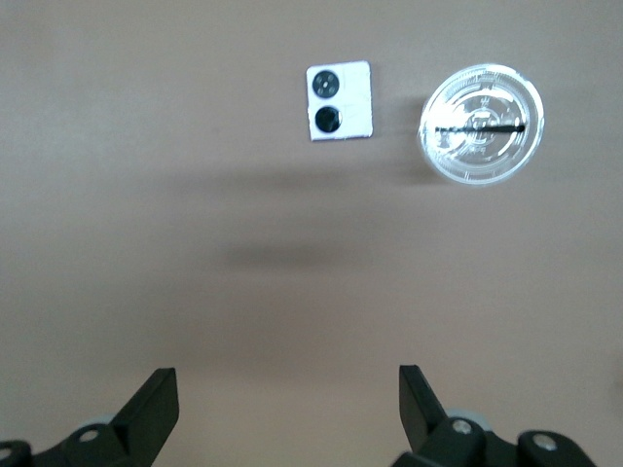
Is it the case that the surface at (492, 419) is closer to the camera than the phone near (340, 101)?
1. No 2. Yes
1
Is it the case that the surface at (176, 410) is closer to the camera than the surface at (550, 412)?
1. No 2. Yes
2
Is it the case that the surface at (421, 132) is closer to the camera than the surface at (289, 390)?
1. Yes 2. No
1
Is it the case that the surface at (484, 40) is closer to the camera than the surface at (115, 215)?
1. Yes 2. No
1
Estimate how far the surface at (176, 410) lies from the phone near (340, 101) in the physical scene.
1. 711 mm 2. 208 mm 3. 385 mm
3
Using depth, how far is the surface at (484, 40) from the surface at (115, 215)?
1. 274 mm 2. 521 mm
2
